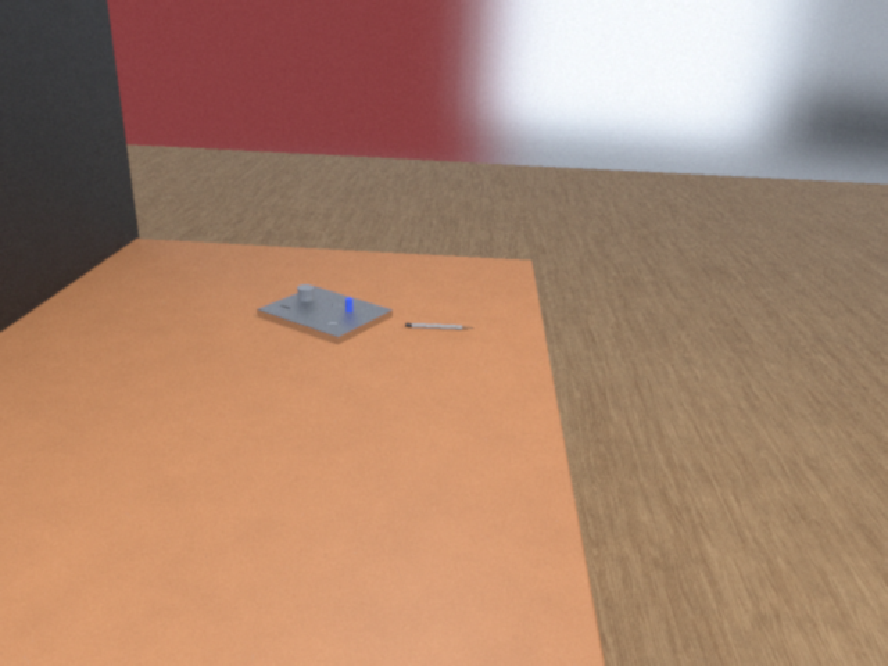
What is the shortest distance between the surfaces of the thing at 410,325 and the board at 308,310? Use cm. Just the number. 3.8
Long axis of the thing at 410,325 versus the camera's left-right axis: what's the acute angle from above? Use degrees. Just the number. 1
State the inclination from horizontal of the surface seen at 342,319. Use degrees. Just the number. 2
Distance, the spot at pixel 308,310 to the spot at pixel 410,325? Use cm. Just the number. 16.4
